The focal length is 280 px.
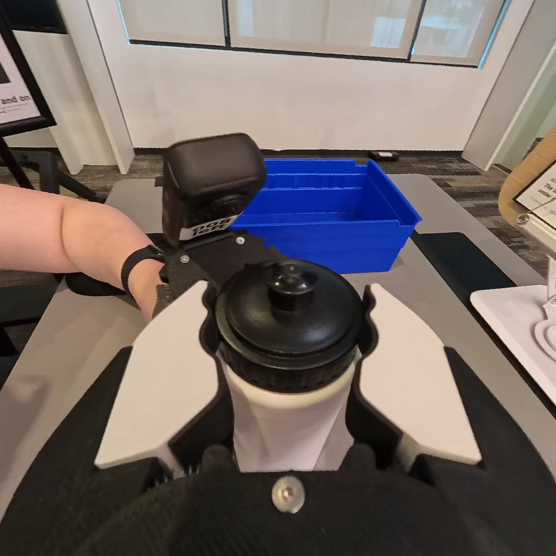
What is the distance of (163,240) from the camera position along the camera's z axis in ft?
1.535

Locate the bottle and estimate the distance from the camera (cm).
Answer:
(284,424), 11.8 cm

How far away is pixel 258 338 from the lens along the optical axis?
0.340 feet

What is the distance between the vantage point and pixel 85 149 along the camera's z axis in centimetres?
241.7

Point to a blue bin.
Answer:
[320, 218]

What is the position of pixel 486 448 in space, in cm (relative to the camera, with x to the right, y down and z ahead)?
(4.6, 3.8, 5.6)

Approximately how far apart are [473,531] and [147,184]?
732mm

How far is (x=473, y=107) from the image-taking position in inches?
110.39

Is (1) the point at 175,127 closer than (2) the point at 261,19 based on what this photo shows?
No

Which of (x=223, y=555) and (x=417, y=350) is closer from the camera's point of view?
(x=223, y=555)

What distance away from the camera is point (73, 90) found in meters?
2.188

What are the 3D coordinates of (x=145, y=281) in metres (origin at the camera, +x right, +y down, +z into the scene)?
(-0.125, 0.005, 0.273)

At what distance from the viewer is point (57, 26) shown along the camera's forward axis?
1035mm

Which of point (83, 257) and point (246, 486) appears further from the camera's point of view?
point (83, 257)

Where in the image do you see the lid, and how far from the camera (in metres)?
[288, 330], 0.105 metres

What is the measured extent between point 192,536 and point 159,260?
281 millimetres

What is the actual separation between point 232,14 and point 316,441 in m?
2.937

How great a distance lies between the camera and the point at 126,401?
0.072 metres

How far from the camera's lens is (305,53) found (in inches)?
95.96

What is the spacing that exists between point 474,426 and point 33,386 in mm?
395
